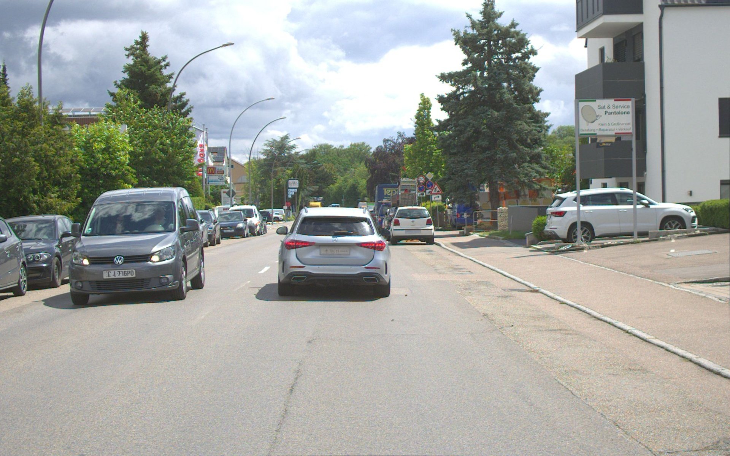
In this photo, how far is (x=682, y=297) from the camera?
19.7 meters

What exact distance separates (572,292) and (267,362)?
10.5m

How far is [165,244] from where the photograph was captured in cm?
2035

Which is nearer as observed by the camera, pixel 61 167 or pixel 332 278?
pixel 332 278

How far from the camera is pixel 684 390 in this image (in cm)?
1077

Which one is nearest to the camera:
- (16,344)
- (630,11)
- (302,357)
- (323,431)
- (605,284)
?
(323,431)

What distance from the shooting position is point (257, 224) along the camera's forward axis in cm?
6873

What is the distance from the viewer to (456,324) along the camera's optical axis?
54.7 ft

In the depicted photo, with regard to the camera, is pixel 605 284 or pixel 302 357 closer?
pixel 302 357

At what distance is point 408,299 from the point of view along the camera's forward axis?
20720mm

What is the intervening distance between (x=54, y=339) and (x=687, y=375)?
23.3ft

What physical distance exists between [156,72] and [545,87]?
26483mm

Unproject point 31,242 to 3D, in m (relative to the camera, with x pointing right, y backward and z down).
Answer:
(-5.78, -22.77, 0.33)

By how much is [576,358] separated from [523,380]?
5.98ft

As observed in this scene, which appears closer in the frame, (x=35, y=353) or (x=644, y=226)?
(x=35, y=353)

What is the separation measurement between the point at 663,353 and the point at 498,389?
3.24 metres

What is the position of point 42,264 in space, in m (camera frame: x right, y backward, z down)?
(-5.97, -24.25, 0.76)

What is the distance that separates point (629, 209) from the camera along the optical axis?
3704 centimetres

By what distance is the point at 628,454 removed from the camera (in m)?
7.98

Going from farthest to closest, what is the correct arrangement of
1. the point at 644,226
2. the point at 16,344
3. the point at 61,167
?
the point at 61,167 → the point at 644,226 → the point at 16,344

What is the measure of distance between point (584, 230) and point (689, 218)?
10.0ft

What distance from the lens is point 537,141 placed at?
64.6 m

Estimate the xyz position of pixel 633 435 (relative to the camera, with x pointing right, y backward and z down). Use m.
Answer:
(1.81, -8.72, 1.41)
